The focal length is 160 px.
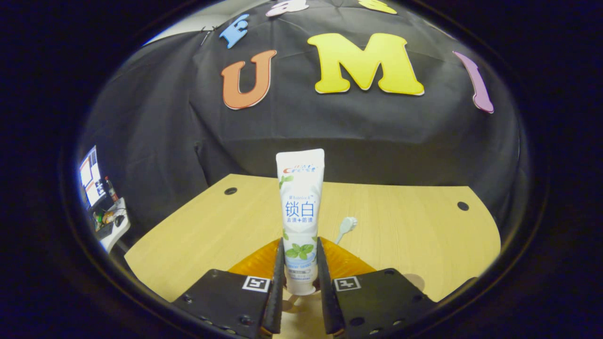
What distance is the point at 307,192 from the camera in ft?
0.374

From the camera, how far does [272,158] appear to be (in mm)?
638

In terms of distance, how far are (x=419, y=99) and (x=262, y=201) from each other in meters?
0.665

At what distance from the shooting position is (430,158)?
38.0 cm

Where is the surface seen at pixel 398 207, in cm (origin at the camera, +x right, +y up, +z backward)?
(29.4, -11.9, -38.2)

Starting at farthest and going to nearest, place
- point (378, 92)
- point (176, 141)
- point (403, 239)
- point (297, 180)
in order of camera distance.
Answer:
point (176, 141) > point (378, 92) > point (403, 239) > point (297, 180)

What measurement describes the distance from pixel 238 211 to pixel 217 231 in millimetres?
110

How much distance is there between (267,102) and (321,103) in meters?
0.226

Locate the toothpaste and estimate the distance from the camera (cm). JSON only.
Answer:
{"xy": [300, 206], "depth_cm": 11.3}

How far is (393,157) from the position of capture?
44.1 centimetres

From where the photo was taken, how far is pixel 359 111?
0.429 meters

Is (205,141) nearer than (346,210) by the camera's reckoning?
No

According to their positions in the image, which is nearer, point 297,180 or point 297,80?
point 297,180

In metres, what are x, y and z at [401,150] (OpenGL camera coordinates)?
(0.328, 0.085, -0.417)

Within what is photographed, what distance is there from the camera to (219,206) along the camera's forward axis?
0.493 metres

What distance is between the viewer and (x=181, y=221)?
0.397m

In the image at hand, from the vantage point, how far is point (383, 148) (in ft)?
1.451

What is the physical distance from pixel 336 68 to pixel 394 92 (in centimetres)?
21.3
